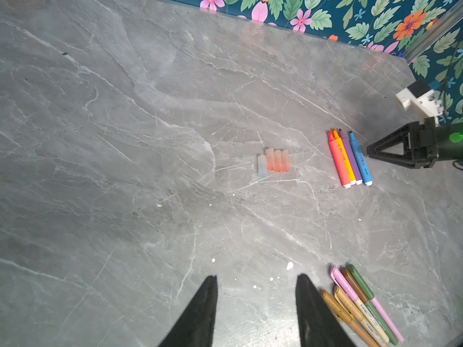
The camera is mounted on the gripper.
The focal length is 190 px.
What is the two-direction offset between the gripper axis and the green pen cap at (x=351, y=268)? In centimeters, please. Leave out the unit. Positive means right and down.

[16.1, 19.1]

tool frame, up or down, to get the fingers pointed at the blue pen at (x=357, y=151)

down

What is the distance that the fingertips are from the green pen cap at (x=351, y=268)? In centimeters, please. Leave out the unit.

30.0

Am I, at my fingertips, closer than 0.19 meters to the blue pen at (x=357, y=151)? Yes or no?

No

